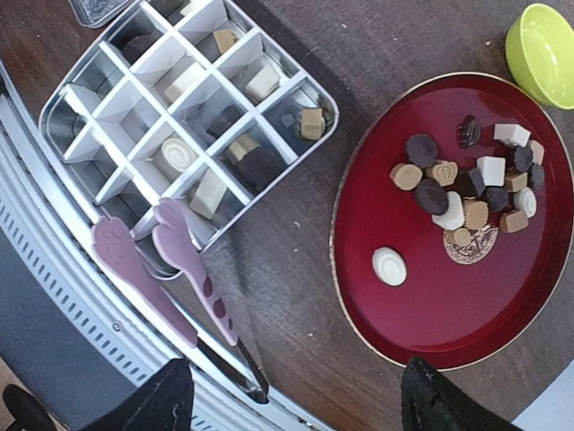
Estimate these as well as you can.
Would pixel [65, 406] be more than 0.6 m from the camera in this shot? Answer: no
Would pixel [62, 320] be more than 0.4 m from the camera in this shot? Answer: no
Would pixel [156, 289] be more than 0.3 m from the camera in this shot? Answer: no
Would pixel [27, 179] be more than 0.5 m from the camera in this shot? Answer: no
